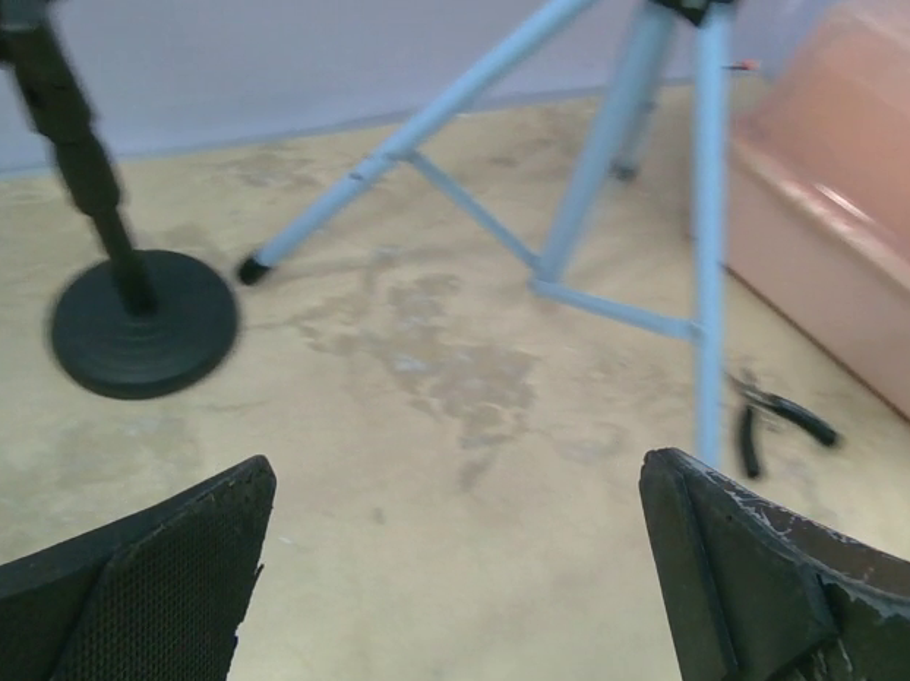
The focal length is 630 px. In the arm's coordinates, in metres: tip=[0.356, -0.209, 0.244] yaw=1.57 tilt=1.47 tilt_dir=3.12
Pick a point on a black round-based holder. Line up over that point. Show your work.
Black round-based holder: pixel (142, 317)
Where the gripper would land: (391, 656)
Error right in the image ≈ -0.173 m
Error up in the image ≈ 0.178 m
Image right, in the arm's axes = (cos(yaw), sin(yaw)) = (cos(1.57), sin(1.57)) = (0.001, 1.000)
Image up, in the arm's axes = (-sin(yaw), cos(yaw)) = (-1.000, 0.001)
Move = error right × image right + error up × image up = -0.173 × (0.001, 1.000) + 0.178 × (-1.000, 0.001) = (-0.178, -0.173) m
Goal = tip + move = (0.356, -0.209) + (-0.178, -0.173) = (0.178, -0.382) m
Length of the move = √((-0.178)² + (-0.173)²) = 0.248 m
Lined up to begin with (within 0.02 m)? 0.248 ≥ 0.02, so no
